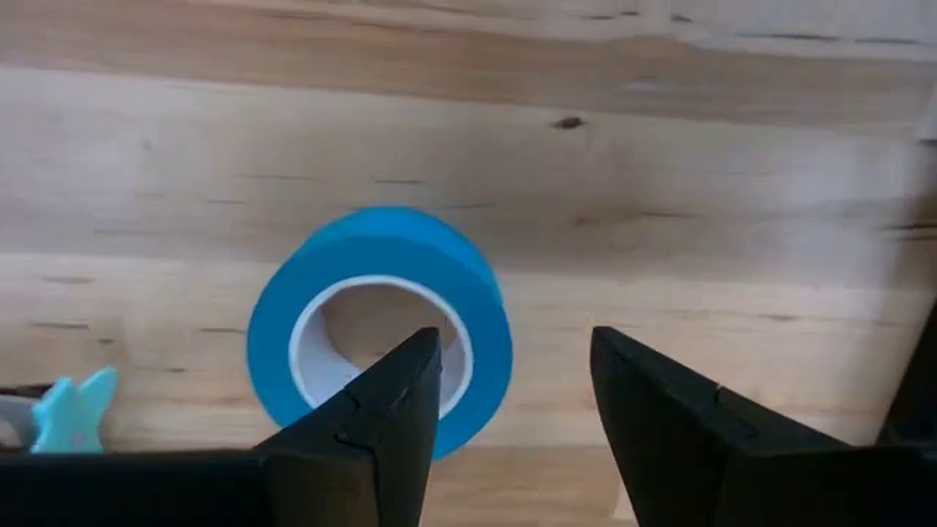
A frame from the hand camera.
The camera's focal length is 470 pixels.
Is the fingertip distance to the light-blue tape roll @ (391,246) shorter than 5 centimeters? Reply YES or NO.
YES
